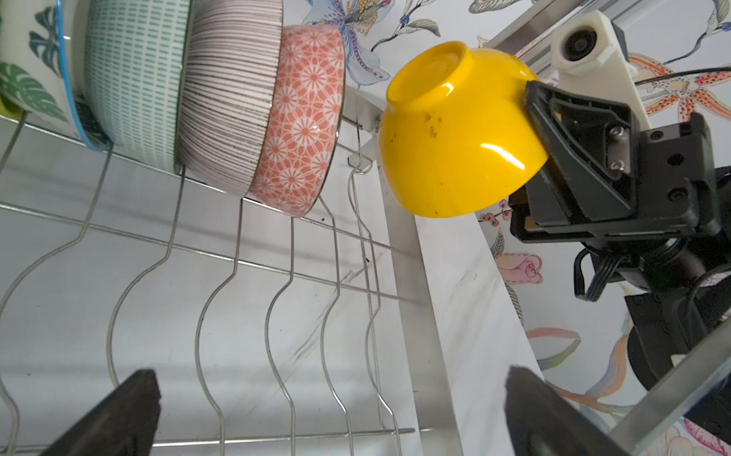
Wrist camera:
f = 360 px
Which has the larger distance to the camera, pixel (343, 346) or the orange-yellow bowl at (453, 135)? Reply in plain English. Farther: pixel (343, 346)
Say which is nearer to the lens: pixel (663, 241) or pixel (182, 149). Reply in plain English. That's pixel (182, 149).
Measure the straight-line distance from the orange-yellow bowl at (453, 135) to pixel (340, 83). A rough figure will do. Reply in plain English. They're about 7cm apart.
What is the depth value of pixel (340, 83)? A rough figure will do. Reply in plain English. The depth is 18cm.
